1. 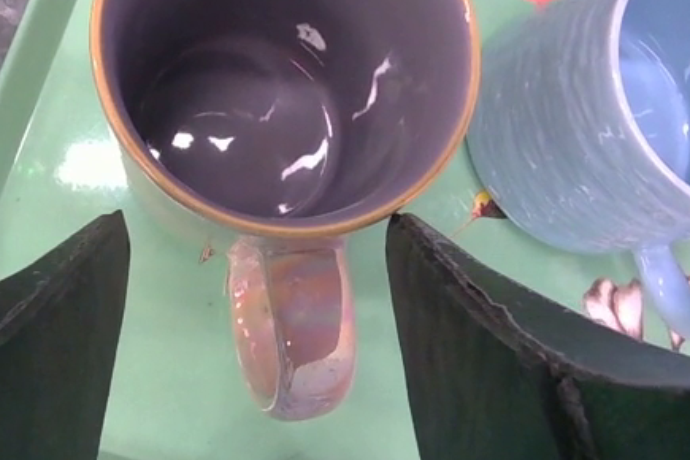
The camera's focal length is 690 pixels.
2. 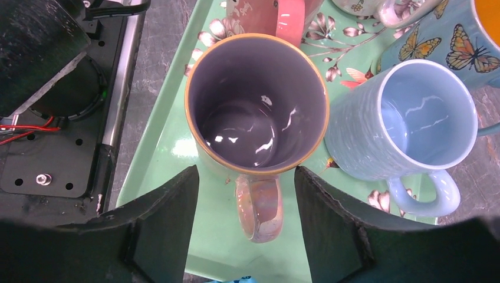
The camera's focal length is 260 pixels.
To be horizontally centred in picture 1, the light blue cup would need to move left.
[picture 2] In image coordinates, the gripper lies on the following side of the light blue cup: left.
